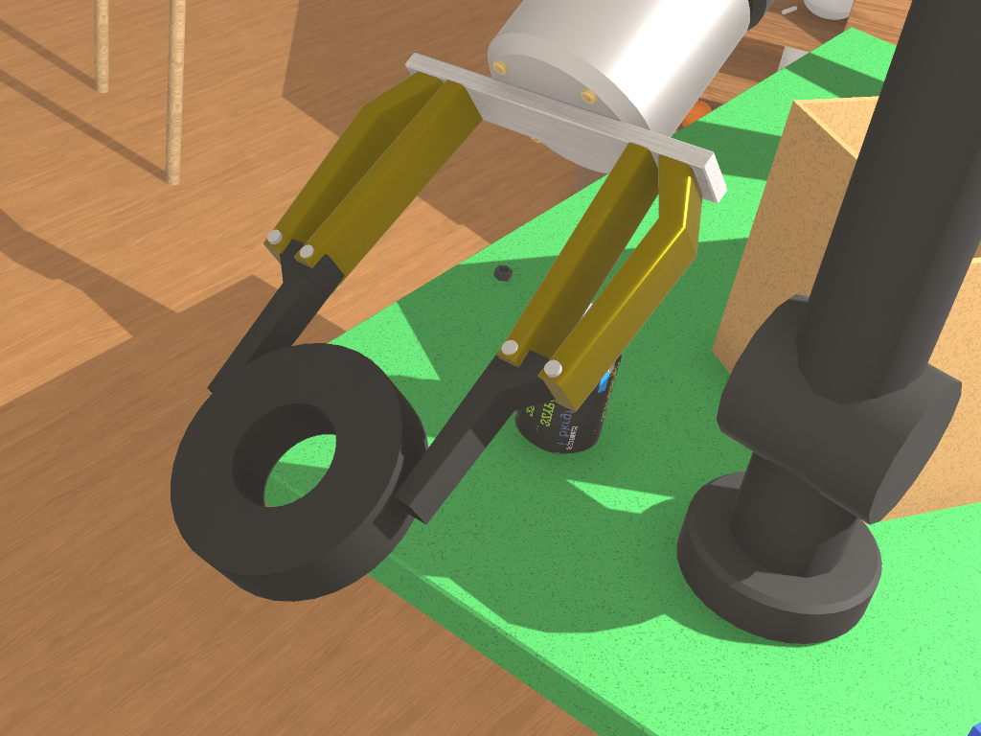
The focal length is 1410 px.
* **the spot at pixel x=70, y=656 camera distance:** 181.6 centimetres
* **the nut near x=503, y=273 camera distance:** 113.7 centimetres
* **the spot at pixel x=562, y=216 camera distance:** 123.6 centimetres
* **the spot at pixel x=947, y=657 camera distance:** 89.0 centimetres
